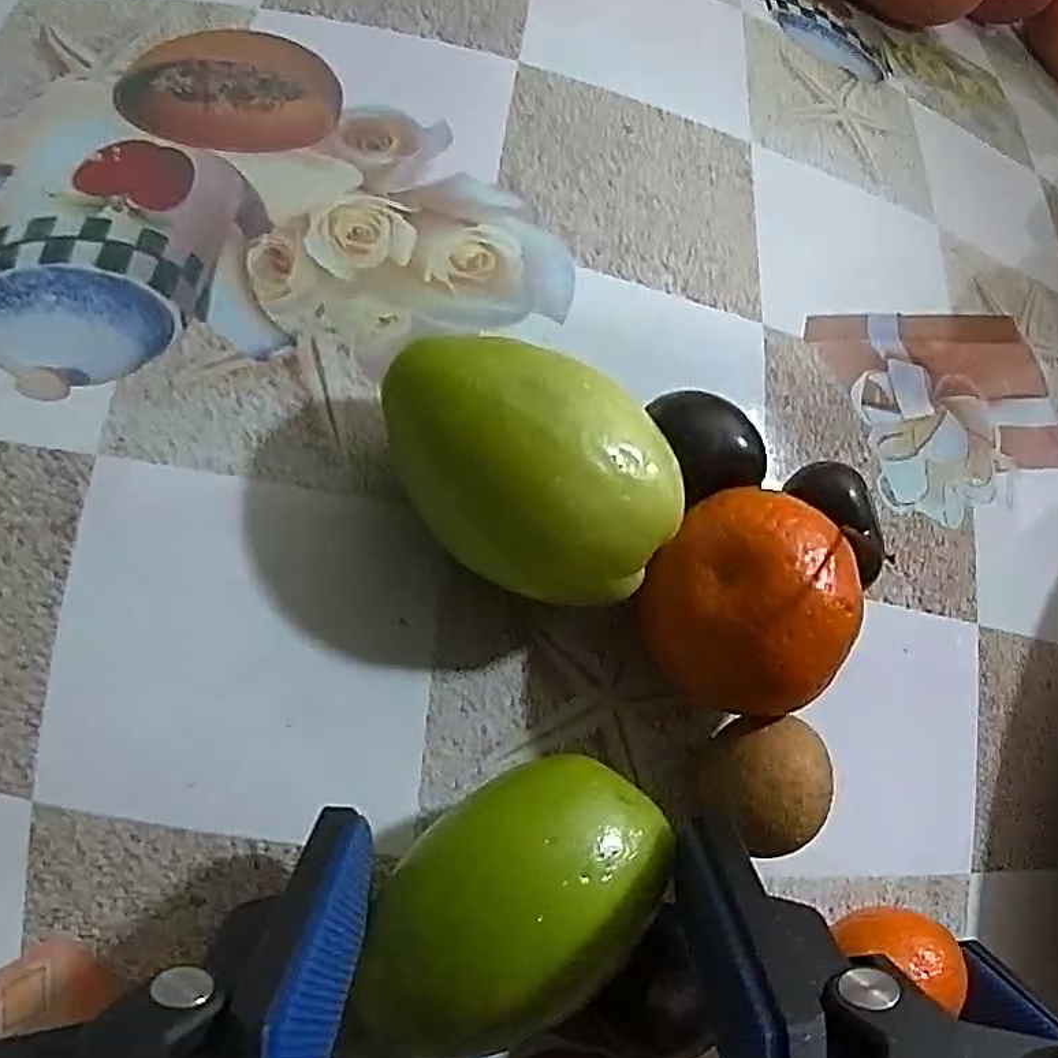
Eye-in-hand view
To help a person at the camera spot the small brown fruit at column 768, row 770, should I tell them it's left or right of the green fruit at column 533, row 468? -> right
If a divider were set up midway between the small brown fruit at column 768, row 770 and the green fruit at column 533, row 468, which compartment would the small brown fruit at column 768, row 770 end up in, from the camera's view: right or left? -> right
